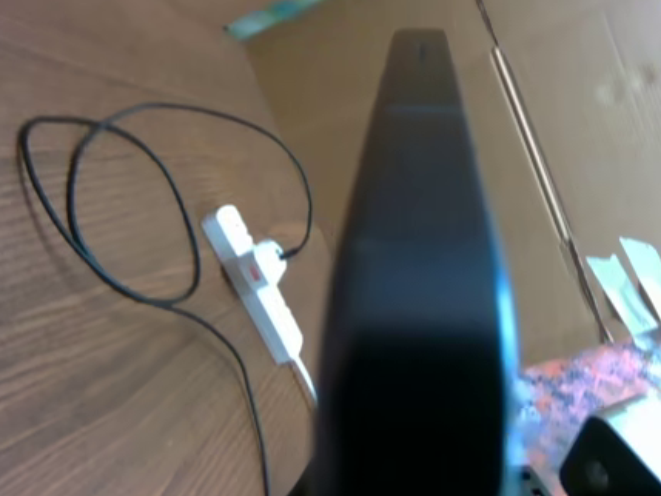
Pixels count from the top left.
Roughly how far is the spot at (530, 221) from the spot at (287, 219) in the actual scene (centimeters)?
44.4 cm
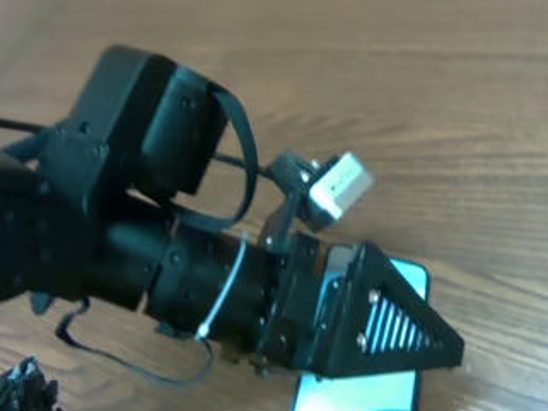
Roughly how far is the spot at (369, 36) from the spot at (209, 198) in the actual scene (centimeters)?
23.4 cm
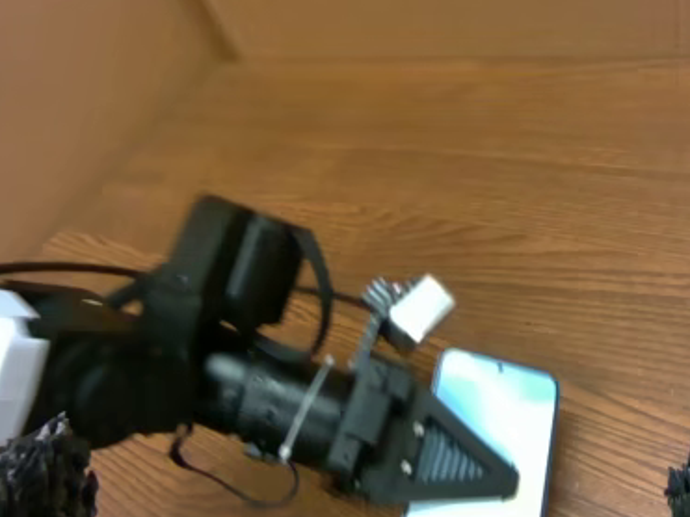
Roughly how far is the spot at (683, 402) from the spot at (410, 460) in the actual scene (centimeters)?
19.6 cm
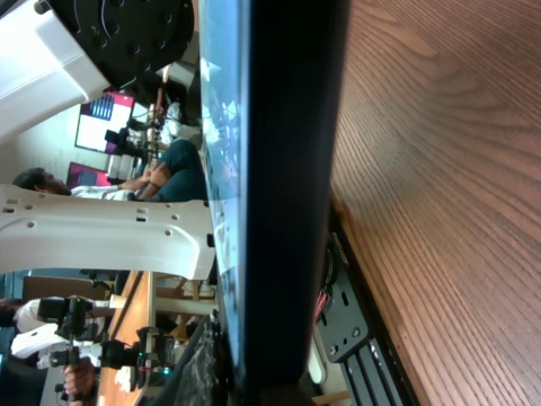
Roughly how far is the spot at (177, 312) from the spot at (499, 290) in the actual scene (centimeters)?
198.0 cm
